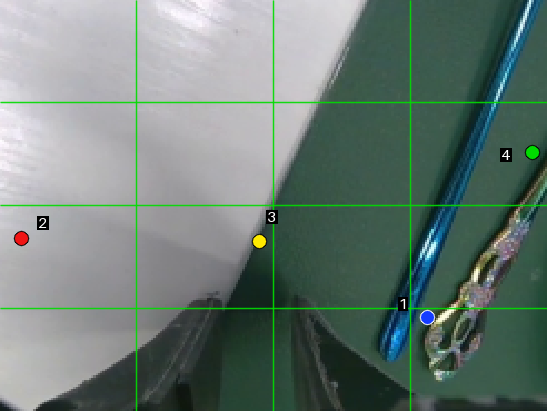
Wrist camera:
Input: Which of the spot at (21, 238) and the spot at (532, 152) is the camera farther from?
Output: Probably the spot at (532, 152).
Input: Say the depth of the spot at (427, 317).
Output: Its depth is about 7 inches.
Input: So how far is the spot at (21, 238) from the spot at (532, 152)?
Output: Close to 6 inches.
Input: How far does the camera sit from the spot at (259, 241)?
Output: Maybe 6 inches.
